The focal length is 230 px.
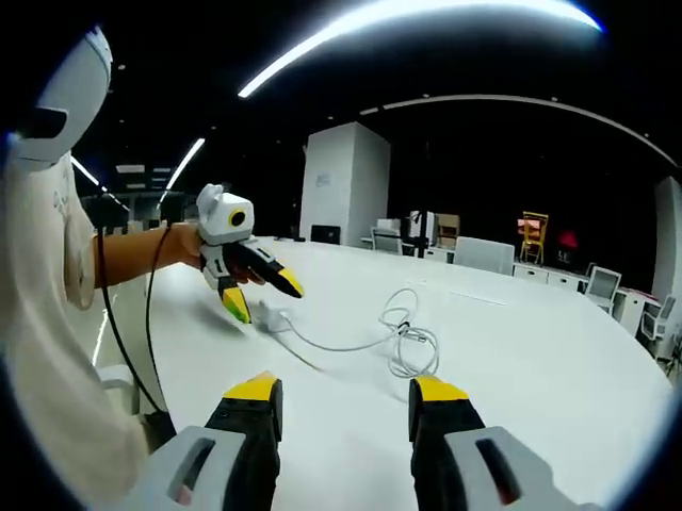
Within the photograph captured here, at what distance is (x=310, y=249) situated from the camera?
3.830 ft

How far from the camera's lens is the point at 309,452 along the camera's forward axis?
0.106 m

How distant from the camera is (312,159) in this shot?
3.160 m

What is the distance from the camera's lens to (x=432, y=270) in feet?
2.731

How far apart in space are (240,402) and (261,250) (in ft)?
0.959

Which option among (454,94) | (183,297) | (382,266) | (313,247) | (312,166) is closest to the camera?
(183,297)

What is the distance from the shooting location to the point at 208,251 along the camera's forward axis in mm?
278

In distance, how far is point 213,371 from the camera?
6.67 inches

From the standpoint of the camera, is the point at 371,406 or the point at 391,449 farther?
the point at 371,406

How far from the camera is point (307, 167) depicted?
3.236m

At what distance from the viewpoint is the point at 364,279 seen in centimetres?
59.8

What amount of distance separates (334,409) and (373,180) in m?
3.444

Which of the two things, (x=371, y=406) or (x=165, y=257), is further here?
(x=165, y=257)

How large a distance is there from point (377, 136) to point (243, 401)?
148.11 inches

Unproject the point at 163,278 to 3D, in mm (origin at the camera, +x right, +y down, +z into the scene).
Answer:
(-437, 22, 422)

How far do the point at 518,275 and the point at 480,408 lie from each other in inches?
89.05

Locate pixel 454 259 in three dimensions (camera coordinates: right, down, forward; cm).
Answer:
(81.7, -7.4, 152.1)

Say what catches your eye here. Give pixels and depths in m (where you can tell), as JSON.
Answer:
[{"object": "adapter", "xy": [274, 316], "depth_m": 0.266}, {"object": "table", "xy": [534, 361]}, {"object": "cable coil", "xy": [411, 341]}]
